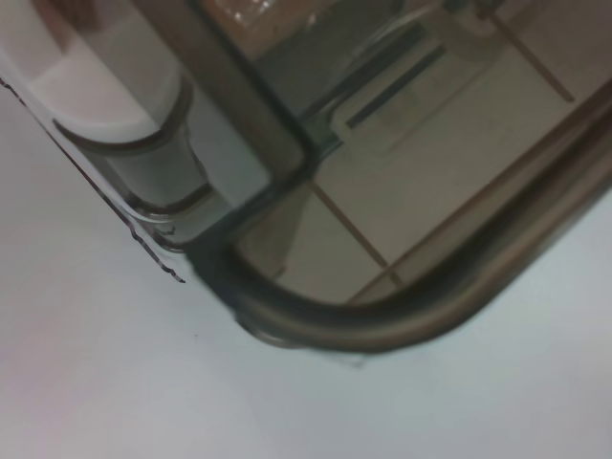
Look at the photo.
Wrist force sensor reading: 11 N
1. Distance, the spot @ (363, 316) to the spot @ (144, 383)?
0.265m
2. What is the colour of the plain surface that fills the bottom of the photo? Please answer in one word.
White
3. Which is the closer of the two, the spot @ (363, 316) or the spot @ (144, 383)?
The closer one is the spot @ (363, 316).
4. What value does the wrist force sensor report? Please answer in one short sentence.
The wrist force sensor reports 11 N.
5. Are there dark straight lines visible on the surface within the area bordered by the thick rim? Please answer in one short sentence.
Yes, dark straight lines are visible there.
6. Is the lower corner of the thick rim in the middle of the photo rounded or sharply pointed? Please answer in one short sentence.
The lower corner of the rim is rounded.
